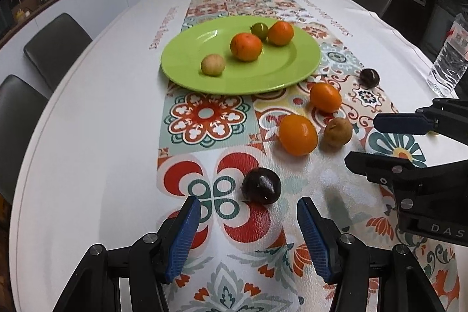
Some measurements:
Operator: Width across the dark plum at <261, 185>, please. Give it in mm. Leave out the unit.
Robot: 28
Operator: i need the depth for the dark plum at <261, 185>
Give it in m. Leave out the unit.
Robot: 0.137
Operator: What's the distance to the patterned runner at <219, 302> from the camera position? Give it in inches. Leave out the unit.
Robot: 4.4
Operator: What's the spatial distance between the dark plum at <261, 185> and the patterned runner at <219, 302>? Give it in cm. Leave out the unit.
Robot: 9.3
